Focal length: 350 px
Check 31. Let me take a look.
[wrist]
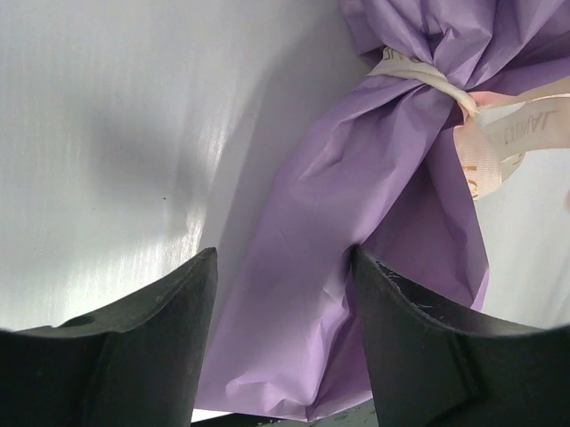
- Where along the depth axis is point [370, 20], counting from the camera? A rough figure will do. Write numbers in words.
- fifteen centimetres
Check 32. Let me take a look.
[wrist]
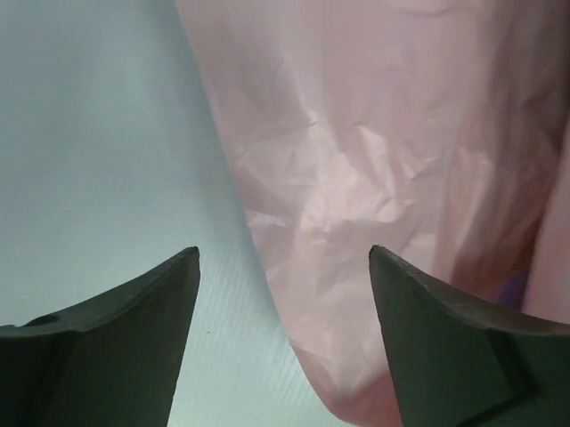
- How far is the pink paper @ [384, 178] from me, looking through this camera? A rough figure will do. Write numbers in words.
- twenty-one centimetres
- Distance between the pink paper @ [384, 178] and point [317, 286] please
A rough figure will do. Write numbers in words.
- eight centimetres
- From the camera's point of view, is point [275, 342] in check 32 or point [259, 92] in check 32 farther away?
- point [275, 342] in check 32
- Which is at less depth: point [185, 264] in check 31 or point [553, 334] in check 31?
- point [553, 334] in check 31
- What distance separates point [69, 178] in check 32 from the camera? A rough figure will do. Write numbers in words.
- twenty centimetres
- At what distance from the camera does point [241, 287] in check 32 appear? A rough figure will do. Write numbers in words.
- twenty-three centimetres
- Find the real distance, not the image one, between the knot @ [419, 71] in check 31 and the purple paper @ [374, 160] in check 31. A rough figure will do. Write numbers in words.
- four centimetres
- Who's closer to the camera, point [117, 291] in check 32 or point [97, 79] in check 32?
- point [117, 291] in check 32
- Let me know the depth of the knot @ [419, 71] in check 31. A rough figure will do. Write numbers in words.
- fifteen centimetres
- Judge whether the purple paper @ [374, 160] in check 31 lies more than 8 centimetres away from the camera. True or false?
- true
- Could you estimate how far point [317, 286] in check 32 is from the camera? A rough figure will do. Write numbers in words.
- twenty-one centimetres
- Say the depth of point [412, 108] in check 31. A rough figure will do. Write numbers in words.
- fifteen centimetres
